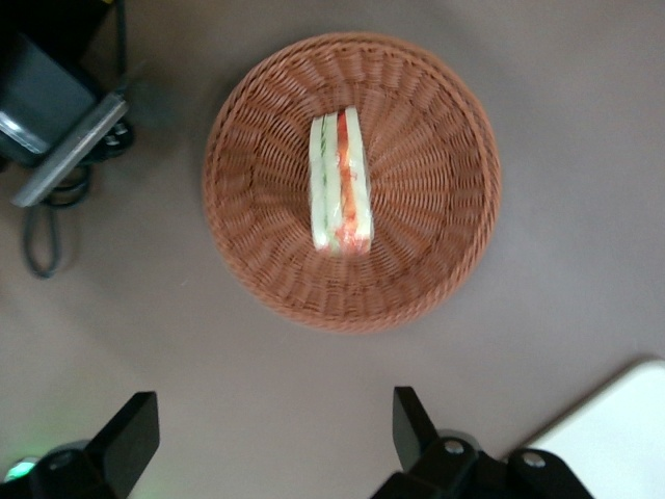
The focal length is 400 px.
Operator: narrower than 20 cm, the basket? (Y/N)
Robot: N.
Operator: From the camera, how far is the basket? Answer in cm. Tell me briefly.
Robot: 42.5 cm.
